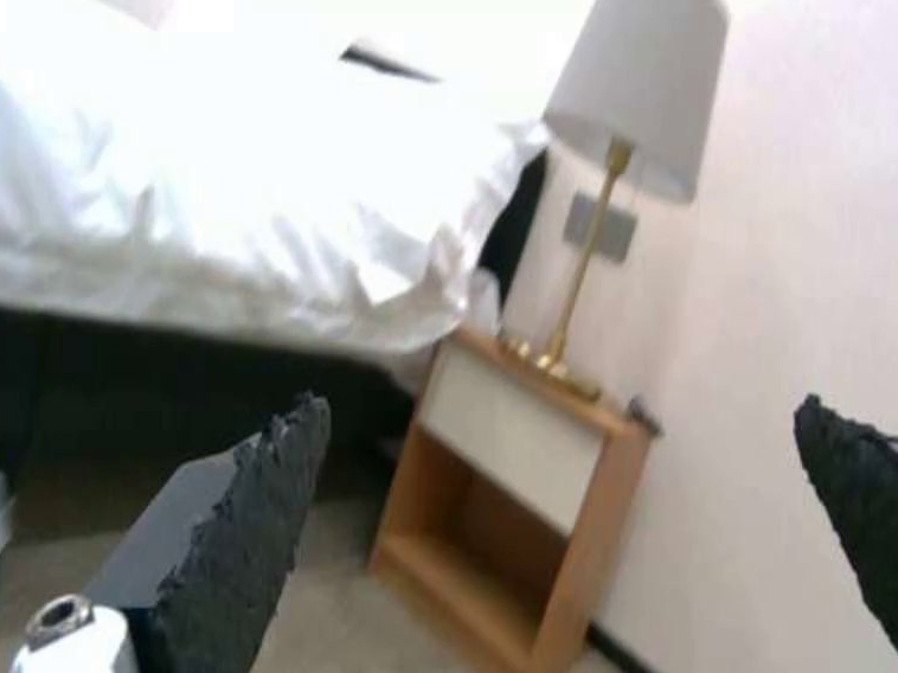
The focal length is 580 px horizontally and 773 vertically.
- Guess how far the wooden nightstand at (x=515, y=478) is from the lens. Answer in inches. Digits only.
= 40.7
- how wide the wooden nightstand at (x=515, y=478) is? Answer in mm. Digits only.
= 465
